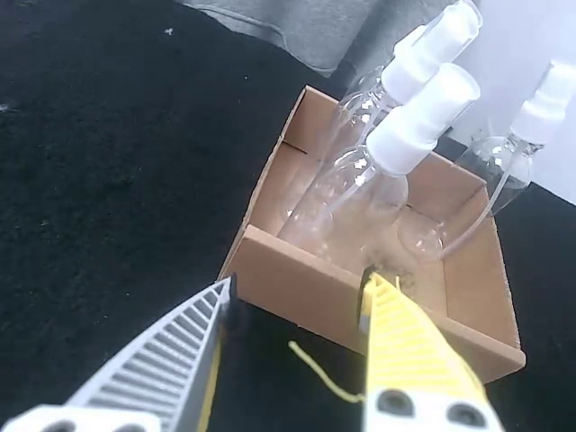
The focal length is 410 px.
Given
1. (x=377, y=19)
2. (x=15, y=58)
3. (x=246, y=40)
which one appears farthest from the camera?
(x=377, y=19)

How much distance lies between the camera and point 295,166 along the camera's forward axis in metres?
0.31

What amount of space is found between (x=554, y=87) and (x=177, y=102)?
241mm

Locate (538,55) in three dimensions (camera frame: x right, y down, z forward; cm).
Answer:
(50.9, -30.3, 79.7)

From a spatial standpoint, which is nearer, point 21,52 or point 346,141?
point 346,141

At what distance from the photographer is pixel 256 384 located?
0.651 feet

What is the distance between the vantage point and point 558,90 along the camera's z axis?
0.22 metres

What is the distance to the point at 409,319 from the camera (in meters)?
0.10

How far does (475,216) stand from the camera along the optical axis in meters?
0.29

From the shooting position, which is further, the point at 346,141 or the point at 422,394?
the point at 346,141

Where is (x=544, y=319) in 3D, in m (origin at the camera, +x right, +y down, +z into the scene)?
(0.207, 0.084, 0.318)

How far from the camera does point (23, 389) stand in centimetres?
16.1

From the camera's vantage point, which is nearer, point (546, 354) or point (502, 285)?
point (502, 285)

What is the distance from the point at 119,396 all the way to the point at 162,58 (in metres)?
0.31

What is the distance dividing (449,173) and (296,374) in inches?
7.28

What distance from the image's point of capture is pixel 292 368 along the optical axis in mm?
211

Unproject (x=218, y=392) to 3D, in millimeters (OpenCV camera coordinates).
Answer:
(-27, 84, 189)

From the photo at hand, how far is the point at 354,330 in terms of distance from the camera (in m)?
0.21

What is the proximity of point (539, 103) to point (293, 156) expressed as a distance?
161 millimetres

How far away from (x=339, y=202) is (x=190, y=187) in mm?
113

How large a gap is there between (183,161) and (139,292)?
10.0cm

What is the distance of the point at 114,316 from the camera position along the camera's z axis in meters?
0.19

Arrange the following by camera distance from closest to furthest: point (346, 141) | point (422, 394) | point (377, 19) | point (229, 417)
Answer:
point (422, 394), point (229, 417), point (346, 141), point (377, 19)
